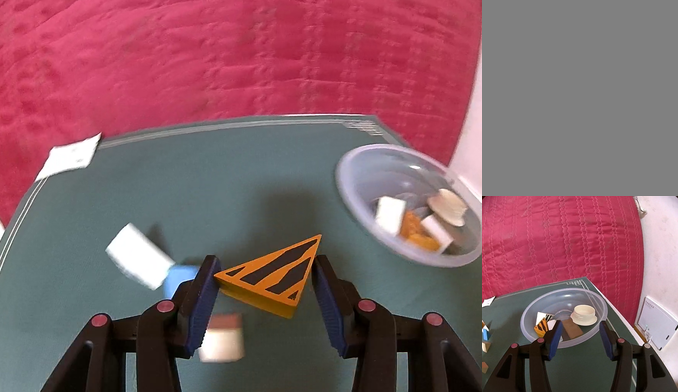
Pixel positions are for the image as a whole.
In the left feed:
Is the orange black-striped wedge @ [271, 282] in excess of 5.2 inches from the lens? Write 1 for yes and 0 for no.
0
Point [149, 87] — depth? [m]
0.410 metres from the camera.
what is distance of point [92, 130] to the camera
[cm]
43.0 centimetres.
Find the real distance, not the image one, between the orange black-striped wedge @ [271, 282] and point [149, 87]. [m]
The distance is about 0.446 metres.
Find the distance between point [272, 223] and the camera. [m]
Maybe 0.255 metres.
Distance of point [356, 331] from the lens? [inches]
Roughly 2.4 inches.
